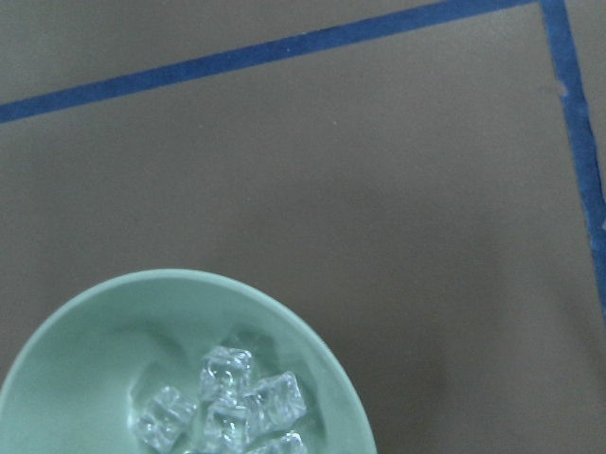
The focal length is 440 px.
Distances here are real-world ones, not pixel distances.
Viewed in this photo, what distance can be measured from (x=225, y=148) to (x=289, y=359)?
10.0 centimetres

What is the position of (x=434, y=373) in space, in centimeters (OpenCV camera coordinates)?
(5.5, 6.2, 18.4)

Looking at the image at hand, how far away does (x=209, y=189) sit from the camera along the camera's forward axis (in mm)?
206

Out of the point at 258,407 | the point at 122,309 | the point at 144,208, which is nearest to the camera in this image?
the point at 122,309

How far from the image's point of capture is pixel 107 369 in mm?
183

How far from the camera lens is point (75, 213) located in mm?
217

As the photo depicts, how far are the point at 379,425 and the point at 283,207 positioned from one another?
0.103 m

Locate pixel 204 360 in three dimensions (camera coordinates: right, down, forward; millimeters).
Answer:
(-43, 59, 191)

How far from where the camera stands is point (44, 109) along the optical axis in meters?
0.224

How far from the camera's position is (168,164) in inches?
8.29

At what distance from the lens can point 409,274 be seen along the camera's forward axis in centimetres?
18.8

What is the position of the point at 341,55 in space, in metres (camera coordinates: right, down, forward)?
(0.017, -0.077, 0.199)

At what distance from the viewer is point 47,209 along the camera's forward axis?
22.0 centimetres

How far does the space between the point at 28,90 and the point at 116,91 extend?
0.051m

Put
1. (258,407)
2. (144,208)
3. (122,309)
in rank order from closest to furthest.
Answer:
1. (122,309)
2. (258,407)
3. (144,208)

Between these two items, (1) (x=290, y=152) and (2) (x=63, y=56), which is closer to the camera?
(1) (x=290, y=152)

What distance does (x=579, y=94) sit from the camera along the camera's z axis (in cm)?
18.1

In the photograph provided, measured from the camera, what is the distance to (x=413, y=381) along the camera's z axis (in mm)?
186

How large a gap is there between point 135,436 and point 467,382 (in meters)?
0.145

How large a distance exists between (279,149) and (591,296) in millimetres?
144

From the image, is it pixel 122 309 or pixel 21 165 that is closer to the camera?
pixel 122 309

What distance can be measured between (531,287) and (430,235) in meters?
0.045
